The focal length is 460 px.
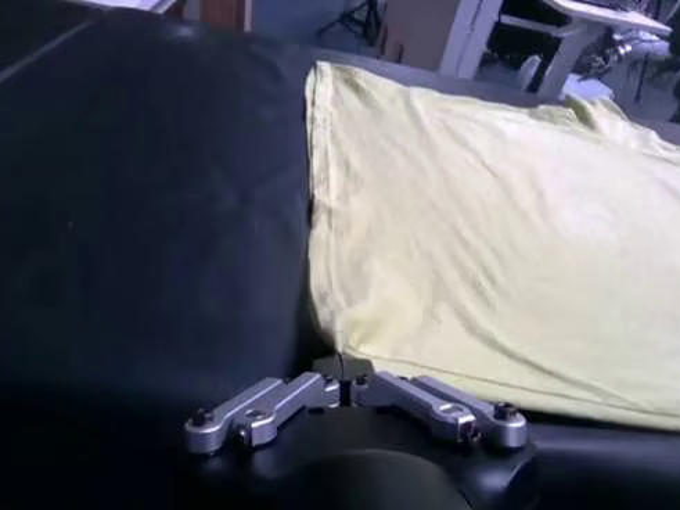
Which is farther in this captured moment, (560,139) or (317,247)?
(560,139)

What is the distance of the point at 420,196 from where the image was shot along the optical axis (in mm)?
428

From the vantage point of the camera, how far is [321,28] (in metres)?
3.332

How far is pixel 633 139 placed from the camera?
64.6 cm

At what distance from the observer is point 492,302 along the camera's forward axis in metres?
0.344

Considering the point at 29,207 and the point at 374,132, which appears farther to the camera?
the point at 374,132

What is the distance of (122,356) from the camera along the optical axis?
24.7 centimetres

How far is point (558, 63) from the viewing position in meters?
1.565

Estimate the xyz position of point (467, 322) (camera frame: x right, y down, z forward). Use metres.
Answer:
(0.089, 0.047, 0.323)

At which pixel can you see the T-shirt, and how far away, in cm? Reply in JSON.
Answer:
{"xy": [502, 222], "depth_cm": 42.5}

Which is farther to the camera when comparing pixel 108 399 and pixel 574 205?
pixel 574 205

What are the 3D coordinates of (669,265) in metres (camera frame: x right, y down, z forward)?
(0.306, 0.010, 0.432)

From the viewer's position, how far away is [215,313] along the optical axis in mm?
282

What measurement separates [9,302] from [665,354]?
434 mm

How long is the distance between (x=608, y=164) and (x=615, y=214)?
0.126 metres

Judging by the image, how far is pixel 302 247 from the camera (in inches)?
13.53

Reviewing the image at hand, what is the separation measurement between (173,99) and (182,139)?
7.8 cm

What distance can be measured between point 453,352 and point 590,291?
0.156 metres
